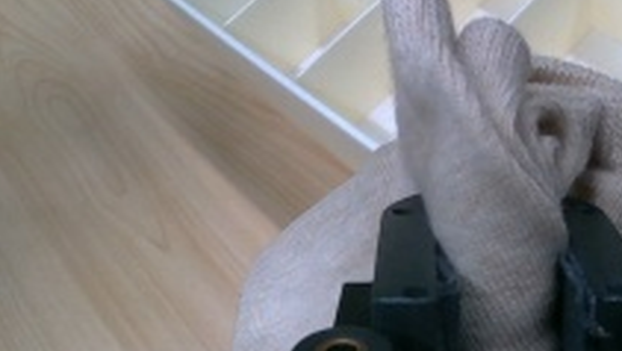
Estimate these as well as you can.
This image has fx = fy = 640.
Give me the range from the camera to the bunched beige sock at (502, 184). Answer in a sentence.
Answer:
The depth is 78 mm.
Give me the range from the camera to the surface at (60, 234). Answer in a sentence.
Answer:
The depth is 355 mm.
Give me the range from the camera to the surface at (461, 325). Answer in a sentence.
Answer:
The depth is 80 mm.
